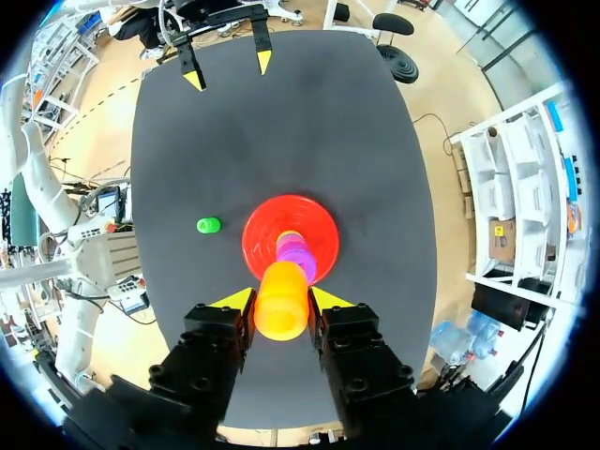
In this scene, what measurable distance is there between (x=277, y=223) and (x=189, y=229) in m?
0.179

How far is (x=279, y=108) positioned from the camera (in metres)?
0.356

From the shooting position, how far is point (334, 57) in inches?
13.78

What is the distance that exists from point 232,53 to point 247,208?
0.404 meters

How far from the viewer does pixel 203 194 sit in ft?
1.178

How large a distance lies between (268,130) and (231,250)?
0.241m

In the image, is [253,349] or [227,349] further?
[253,349]

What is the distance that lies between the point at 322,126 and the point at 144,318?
5.634 ft

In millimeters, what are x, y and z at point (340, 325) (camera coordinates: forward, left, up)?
(73, -22, -45)

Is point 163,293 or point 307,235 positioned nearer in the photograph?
point 307,235

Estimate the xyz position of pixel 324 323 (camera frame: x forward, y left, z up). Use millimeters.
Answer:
(76, -15, -45)

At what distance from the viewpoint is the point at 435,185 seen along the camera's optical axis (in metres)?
1.076

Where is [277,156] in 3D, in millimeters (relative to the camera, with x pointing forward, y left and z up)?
(357, 21, 118)

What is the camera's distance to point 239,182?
0.358 m

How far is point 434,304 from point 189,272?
56.0 cm

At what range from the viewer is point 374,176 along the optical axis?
0.353 m

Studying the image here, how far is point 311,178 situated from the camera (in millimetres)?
356

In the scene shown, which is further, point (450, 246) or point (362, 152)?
point (450, 246)

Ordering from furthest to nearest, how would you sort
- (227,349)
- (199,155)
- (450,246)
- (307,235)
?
(450,246)
(199,155)
(307,235)
(227,349)

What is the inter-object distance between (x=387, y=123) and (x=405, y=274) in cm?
32.2

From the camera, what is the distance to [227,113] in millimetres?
358

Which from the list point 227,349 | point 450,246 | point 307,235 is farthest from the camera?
point 450,246

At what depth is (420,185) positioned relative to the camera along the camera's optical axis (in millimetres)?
350
